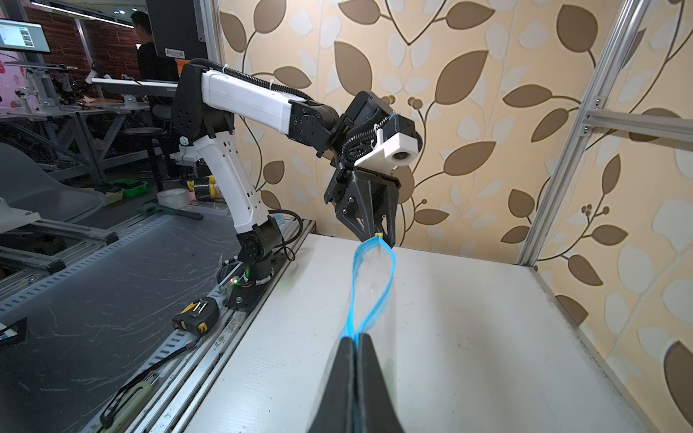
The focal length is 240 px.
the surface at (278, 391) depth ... 0.399 meters
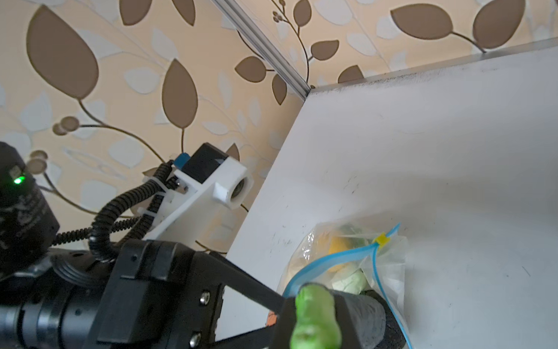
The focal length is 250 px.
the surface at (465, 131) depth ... 0.361 meters
